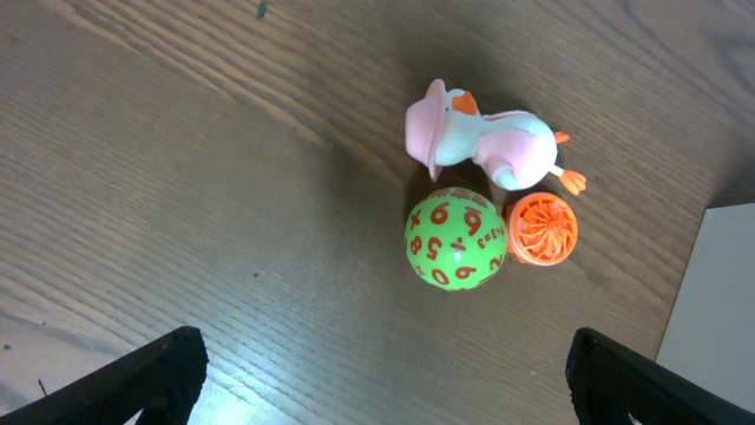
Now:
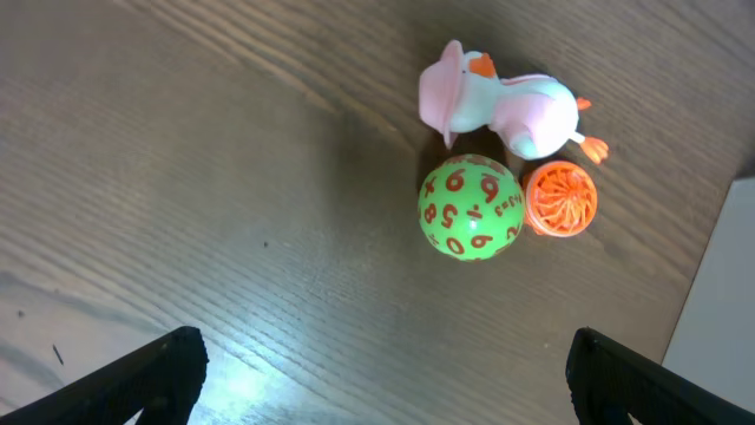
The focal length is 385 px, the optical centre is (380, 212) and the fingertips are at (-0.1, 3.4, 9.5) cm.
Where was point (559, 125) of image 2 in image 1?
[539, 159]
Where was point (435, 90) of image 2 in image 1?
[421, 126]
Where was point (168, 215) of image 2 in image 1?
[159, 246]
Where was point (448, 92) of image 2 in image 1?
[432, 129]
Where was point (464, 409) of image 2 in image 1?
out of view
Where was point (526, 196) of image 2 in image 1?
[509, 226]
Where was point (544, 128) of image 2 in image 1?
[524, 162]
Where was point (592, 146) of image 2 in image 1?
[571, 179]
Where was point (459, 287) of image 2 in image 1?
[445, 316]
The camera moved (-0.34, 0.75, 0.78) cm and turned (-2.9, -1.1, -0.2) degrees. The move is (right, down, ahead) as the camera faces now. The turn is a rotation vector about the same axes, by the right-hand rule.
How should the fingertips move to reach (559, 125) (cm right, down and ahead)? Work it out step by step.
Same point in image 1: (539, 159)
Lens distortion: small
Corrected for the turn = (539, 159) rotated by (2.9, 1.1, 0.2) degrees = (549, 139)
Shift in y = 139 - 125 = 14 px
Pixels from centre = 139 - 212 = -73 px
Depth = (focal length * move down - pixels from centre * move ahead) / shift = (385 * 0.75 - (-73) * 0.78) / 14 = (288.75 - (-56.94)) / 14 = 345.69 / 14 = 24.7 cm
Right of the camera = (x - centre x) * depth / focal length = (559 - 380) * 24.7 / 385 = 11.5 cm
Down from the camera = (y - centre y) * depth / focal length = (125 - 212) * 24.7 / 385 = -5.6 cm
From the fingertips = (right, down, depth) - fingertips = (11.5, -5.6, 24.7) - (-0.1, 3.4, 9.5) = (11.6, -9.0, 15.2) cm
If I closed now, would that point be between the fingertips? no
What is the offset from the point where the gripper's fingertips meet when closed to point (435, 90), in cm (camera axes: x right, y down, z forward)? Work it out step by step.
Same point in image 1: (421, 126)
Lens distortion: small
Corrected for the turn = (421, 126) rotated by (2.9, 1.1, 0.2) degrees = (429, 105)
Shift in y = 105 - 90 = 15 px
Pixels from centre = 105 - 212 = -107 px
Depth = (focal length * move down - pixels from centre * move ahead) / shift = (385 * 0.75 - (-107) * 0.78) / 15 = (288.75 - (-83.46)) / 15 = 372.21 / 15 = 24.8 cm
Right of the camera = (x - centre x) * depth / focal length = (435 - 380) * 24.8 / 385 = 3.5 cm
Down from the camera = (y - centre y) * depth / focal length = (90 - 212) * 24.8 / 385 = -7.9 cm
From the fingertips = (right, down, depth) - fingertips = (3.5, -7.9, 24.8) - (-0.1, 3.4, 9.5) = (3.6, -11.3, 15.3) cm
If I closed now, would that point be between the fingertips? no
